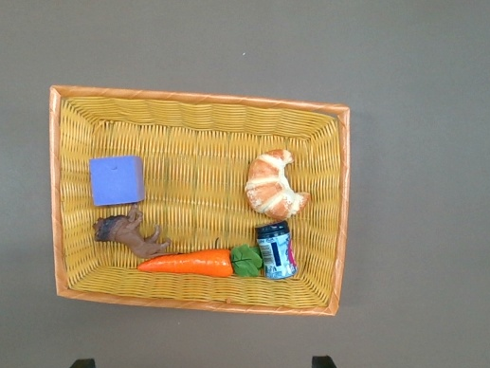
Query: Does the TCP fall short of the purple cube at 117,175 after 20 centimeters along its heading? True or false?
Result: True
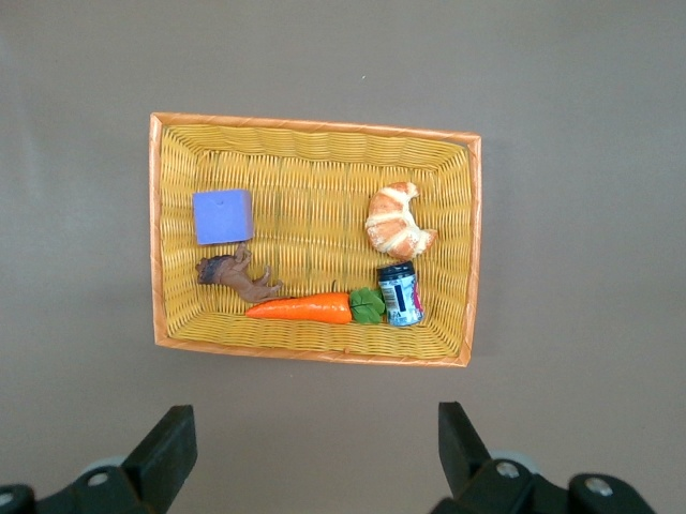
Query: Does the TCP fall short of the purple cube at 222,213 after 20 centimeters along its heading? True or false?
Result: True
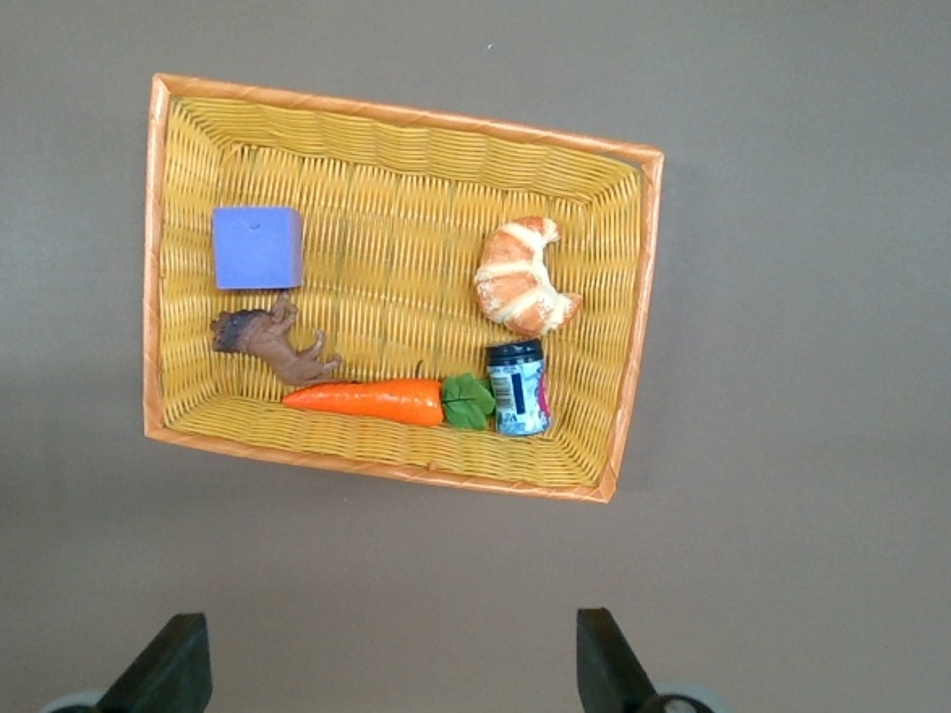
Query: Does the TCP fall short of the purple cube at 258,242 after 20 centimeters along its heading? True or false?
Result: True
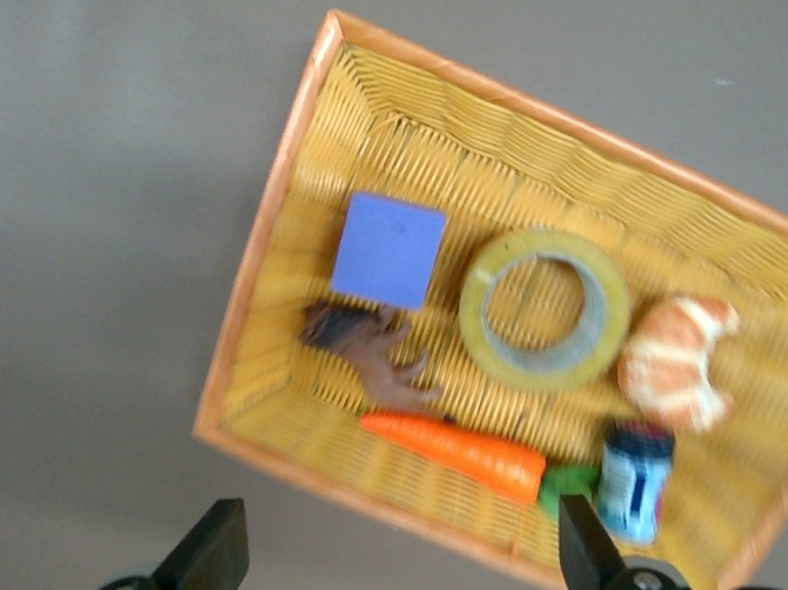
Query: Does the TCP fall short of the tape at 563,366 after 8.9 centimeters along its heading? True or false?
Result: True
